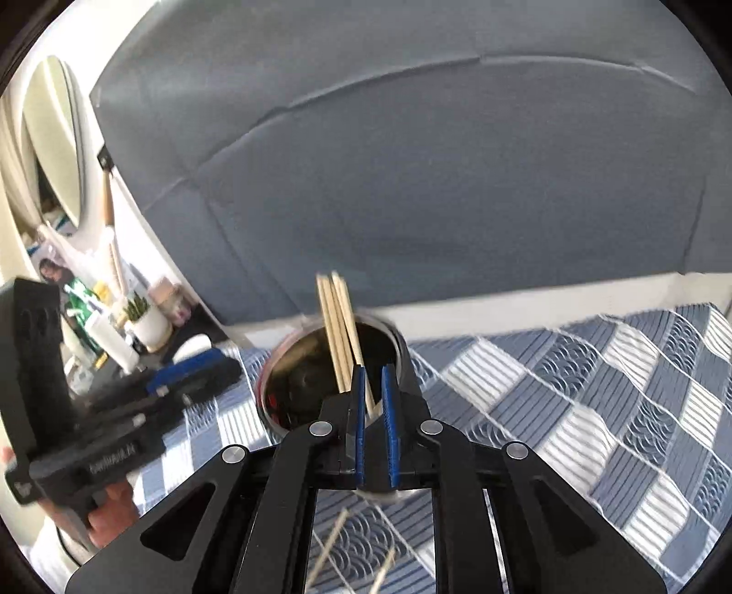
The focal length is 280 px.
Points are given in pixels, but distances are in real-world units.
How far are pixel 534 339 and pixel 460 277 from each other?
131 millimetres

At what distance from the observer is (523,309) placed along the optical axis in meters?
0.352

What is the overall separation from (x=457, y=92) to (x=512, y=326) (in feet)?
0.953

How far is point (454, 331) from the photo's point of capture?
1.222 ft

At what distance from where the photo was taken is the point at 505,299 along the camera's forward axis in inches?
14.57

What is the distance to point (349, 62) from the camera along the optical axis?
0.203 meters

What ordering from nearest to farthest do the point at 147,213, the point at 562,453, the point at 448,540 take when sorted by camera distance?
1. the point at 448,540
2. the point at 562,453
3. the point at 147,213

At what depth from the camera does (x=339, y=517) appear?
22.9 centimetres

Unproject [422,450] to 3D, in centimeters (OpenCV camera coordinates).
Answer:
(1.7, 4.4, 7.6)

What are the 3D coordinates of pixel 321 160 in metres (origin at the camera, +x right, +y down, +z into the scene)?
(-0.050, -0.164, 0.288)

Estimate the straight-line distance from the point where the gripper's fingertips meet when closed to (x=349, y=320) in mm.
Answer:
74

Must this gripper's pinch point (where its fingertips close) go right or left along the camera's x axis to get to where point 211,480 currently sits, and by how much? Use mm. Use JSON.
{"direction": "left", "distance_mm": 42}

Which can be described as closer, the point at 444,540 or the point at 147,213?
the point at 444,540

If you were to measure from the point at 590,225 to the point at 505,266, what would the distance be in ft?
0.438

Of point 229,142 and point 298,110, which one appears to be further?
point 229,142

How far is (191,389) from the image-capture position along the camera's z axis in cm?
12.2

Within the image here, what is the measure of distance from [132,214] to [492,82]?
63.3 cm

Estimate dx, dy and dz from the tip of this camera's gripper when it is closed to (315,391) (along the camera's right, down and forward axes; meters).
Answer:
(-0.042, 0.035, 0.092)

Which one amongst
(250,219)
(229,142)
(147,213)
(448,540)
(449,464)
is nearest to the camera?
(448,540)

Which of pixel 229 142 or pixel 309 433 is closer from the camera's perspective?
pixel 309 433

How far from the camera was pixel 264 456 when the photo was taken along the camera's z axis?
72mm

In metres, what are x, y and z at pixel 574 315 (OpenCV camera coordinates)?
(0.287, 0.014, 0.310)

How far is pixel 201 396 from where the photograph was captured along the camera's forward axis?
125 millimetres

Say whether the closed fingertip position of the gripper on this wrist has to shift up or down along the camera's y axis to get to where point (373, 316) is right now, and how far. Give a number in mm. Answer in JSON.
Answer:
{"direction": "up", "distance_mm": 28}

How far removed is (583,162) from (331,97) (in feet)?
0.929

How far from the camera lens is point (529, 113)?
0.198 metres

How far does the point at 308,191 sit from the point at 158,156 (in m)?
0.274
